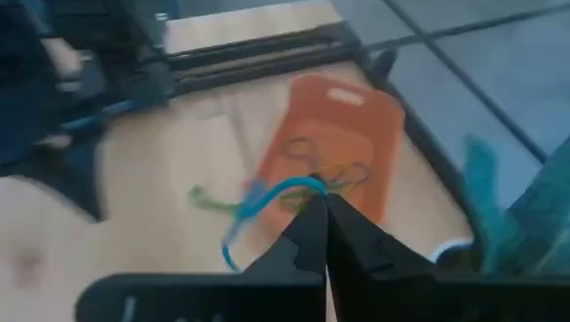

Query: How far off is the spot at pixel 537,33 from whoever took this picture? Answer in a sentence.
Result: Looking through the camera, the spot at pixel 537,33 is about 2.10 metres away.
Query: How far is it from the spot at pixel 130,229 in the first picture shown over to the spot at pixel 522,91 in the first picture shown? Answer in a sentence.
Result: The straight-line distance between the spot at pixel 130,229 in the first picture shown and the spot at pixel 522,91 in the first picture shown is 2.10 metres.
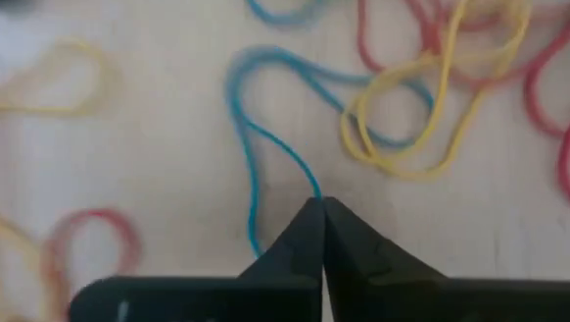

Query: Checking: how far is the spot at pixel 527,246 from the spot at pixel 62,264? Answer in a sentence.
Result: The actual distance between the spot at pixel 527,246 and the spot at pixel 62,264 is close to 0.18 metres.
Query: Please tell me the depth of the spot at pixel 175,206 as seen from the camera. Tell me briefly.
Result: The depth of the spot at pixel 175,206 is 0.12 metres.
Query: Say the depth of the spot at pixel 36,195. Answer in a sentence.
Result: Looking through the camera, the spot at pixel 36,195 is about 0.13 metres away.
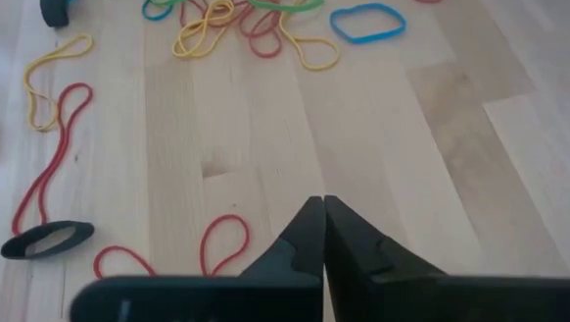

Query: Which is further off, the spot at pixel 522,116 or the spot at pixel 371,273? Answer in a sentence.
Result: Of the spot at pixel 522,116 and the spot at pixel 371,273, the more distant from the viewpoint is the spot at pixel 522,116.
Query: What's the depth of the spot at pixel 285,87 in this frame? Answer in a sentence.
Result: Along the camera's viewing axis, the spot at pixel 285,87 is 0.28 metres out.
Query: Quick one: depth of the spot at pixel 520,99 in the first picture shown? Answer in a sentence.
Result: The distance between the lens and the spot at pixel 520,99 in the first picture shown is 1.71 metres.
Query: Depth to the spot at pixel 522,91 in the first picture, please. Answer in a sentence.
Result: Seen from the camera, the spot at pixel 522,91 in the first picture lies at a depth of 1.75 metres.
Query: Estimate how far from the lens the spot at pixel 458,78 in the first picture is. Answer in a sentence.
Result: The image puts the spot at pixel 458,78 in the first picture at a depth of 1.78 metres.
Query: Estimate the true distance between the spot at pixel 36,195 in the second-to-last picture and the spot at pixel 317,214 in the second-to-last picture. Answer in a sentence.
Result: Going straight from the spot at pixel 36,195 in the second-to-last picture to the spot at pixel 317,214 in the second-to-last picture covers 0.12 metres.
